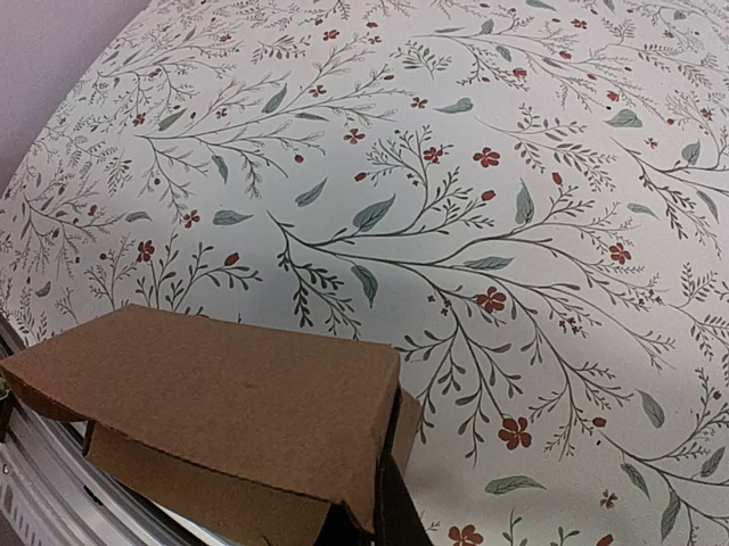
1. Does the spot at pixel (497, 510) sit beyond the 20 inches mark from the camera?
no
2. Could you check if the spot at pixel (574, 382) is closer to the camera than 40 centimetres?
yes
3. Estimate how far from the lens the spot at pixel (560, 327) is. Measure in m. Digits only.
0.194
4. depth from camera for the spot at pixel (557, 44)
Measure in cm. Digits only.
26.7
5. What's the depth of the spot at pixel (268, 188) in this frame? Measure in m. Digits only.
0.261
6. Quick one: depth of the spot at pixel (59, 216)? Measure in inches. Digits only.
12.0
